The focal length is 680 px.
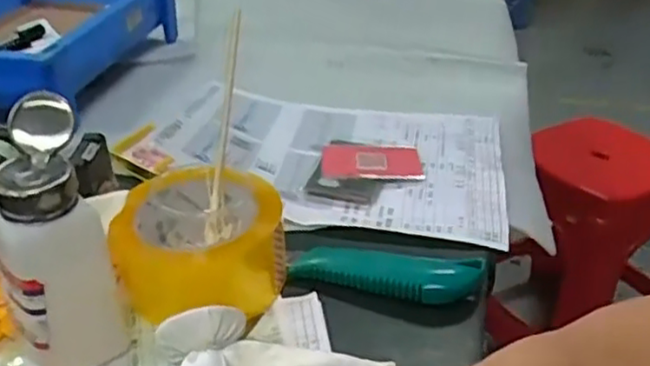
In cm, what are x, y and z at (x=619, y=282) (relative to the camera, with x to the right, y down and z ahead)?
(59.5, 20.2, 136.7)

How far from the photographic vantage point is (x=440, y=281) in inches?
17.74

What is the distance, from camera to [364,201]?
21.35 inches

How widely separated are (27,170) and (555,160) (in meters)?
0.93

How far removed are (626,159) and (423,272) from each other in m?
0.83

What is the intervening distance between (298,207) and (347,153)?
8.6cm

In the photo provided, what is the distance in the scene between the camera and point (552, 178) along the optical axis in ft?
3.62

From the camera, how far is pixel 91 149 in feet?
1.56

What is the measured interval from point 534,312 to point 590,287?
0.475 feet

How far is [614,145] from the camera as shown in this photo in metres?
1.15

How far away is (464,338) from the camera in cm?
42.8

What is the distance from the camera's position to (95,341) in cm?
39.6

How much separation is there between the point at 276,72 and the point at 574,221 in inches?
22.19

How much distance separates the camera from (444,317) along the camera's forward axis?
444mm

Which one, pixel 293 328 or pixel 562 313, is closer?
pixel 293 328

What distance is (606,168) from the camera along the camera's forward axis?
1138 millimetres

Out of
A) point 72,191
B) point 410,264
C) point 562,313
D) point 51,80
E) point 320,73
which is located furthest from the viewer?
point 562,313

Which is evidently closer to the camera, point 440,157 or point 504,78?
point 440,157

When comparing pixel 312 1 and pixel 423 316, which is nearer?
pixel 423 316

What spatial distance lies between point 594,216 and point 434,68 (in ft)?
1.69

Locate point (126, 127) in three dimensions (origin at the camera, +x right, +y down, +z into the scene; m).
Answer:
(-0.217, -0.060, 0.749)

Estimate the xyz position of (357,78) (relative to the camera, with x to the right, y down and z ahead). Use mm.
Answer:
(38, -122, 805)

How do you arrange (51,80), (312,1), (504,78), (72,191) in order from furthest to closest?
1. (312,1)
2. (504,78)
3. (51,80)
4. (72,191)
